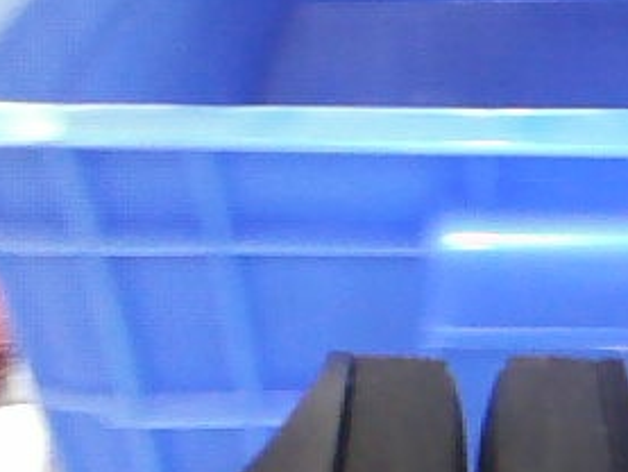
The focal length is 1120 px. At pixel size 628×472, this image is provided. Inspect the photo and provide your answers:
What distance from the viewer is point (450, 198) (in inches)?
8.54

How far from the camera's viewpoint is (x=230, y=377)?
0.853 ft

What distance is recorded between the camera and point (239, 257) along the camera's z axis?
23.8 centimetres

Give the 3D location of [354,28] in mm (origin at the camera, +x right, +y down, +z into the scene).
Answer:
(22, -113, 608)

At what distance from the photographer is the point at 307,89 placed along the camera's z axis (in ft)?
1.822

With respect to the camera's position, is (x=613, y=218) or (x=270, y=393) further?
(x=270, y=393)

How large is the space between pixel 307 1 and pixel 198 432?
16.05 inches

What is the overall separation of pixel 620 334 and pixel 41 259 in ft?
0.397

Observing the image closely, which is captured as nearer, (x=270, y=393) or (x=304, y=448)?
(x=304, y=448)

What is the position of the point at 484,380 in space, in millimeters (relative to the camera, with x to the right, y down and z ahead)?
(37, 32, 246)

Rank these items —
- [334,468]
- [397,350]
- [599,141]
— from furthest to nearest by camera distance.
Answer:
1. [397,350]
2. [599,141]
3. [334,468]

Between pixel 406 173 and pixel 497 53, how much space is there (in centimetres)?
37.5

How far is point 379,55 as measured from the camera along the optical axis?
0.581m

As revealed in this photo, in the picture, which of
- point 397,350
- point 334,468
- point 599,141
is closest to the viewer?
point 334,468

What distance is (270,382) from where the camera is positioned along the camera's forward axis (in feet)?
0.848

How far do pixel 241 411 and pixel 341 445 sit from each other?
16.1cm

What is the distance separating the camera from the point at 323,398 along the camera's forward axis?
4.31 inches

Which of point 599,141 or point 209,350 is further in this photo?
point 209,350

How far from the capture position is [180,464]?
0.277 meters

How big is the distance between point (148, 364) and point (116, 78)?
109mm

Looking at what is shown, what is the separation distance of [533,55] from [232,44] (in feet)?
0.550

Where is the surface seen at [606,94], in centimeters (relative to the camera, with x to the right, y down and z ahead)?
(14.2, -6.9, 53.4)

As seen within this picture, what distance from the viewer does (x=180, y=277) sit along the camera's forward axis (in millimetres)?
243
